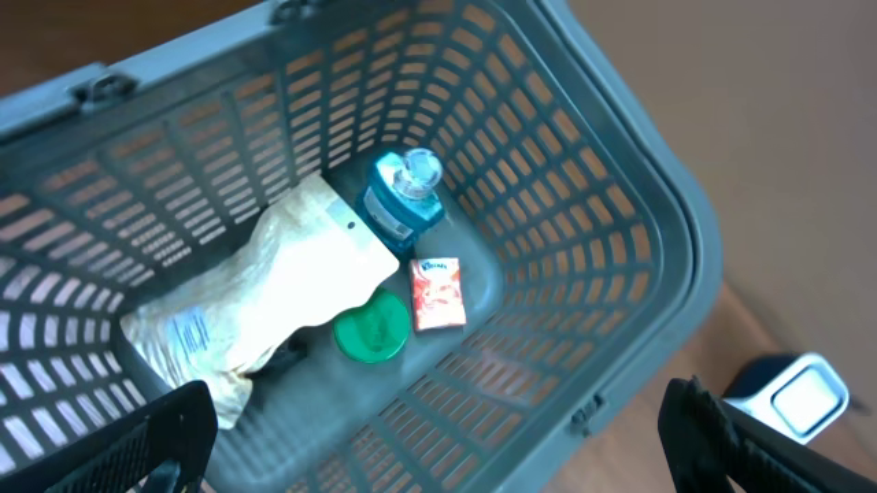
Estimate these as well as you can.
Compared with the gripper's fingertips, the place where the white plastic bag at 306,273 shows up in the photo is higher.
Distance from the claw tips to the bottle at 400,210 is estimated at 29 cm.
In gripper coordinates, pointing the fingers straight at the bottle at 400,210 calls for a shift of 3 cm to the left and 7 cm down.
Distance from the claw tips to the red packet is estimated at 37 cm.
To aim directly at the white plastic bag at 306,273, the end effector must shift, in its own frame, down.
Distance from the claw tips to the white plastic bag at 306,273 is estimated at 30 cm.
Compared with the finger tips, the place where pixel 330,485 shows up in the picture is lower.
